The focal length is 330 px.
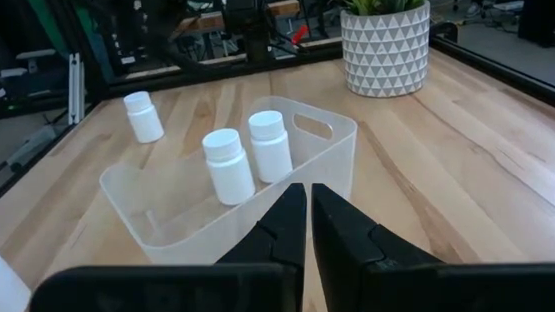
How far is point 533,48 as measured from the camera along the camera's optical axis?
2980mm

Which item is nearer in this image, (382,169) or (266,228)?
(266,228)

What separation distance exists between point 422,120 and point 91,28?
652 mm

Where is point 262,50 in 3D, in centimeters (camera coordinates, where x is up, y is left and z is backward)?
(22.7, 3.2, -69.6)

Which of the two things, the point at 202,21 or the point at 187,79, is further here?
the point at 202,21

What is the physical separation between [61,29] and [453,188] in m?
0.730

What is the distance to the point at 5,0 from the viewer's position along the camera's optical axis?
3.113m

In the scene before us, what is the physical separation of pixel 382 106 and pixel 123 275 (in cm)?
48.7

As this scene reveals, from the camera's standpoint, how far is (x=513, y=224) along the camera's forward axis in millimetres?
265

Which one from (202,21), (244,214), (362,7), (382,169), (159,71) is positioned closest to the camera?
(244,214)

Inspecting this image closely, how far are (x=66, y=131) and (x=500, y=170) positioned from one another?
673 mm

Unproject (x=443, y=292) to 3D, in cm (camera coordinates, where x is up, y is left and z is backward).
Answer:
(-1.6, -1.9, -3.8)

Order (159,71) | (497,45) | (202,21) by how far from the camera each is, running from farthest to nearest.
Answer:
(497,45), (202,21), (159,71)

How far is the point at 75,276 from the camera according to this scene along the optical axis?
0.112 feet

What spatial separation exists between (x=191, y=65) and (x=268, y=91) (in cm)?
22.4

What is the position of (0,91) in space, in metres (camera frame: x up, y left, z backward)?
(0.143, 0.613, -0.723)

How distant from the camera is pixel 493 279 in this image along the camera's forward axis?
0.115ft

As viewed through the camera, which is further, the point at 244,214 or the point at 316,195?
the point at 244,214

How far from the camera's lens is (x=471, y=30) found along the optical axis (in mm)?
3728

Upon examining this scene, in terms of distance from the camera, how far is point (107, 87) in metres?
0.716

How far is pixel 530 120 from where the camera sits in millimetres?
391

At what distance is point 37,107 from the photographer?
28.74 inches

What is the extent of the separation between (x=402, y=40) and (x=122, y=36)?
15.40 inches
